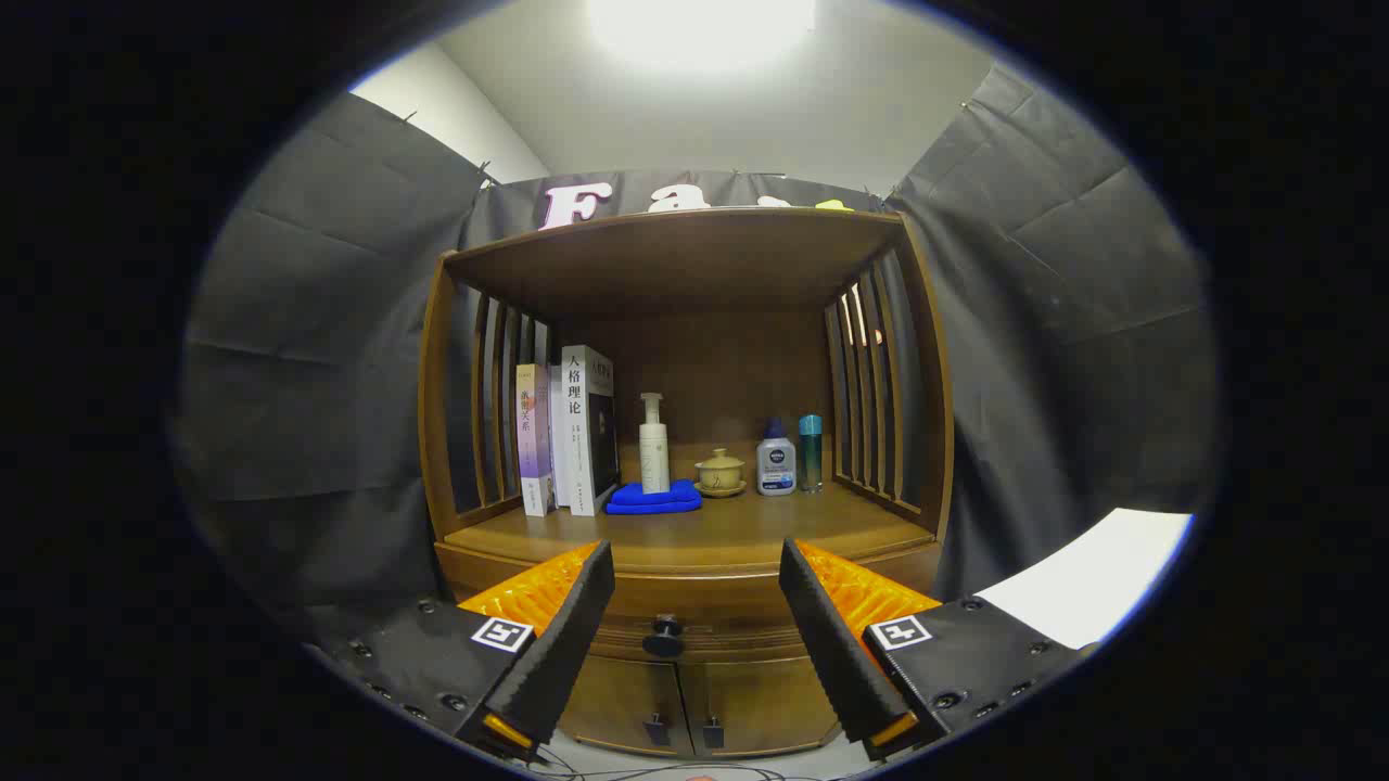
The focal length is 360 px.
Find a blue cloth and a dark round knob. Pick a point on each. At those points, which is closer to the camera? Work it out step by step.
Blue cloth: at (682, 500), depth ≈ 48.0 cm
Dark round knob: at (663, 643), depth ≈ 24.7 cm
Compare the depths: 24.7 < 48.0
Closer to the camera: dark round knob
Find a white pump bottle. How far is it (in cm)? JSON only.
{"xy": [653, 451], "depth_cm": 53.3}
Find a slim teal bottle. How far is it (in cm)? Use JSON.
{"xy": [807, 478], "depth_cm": 54.7}
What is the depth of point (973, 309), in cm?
95.8
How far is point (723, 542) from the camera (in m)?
0.35
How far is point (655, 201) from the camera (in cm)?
129.0
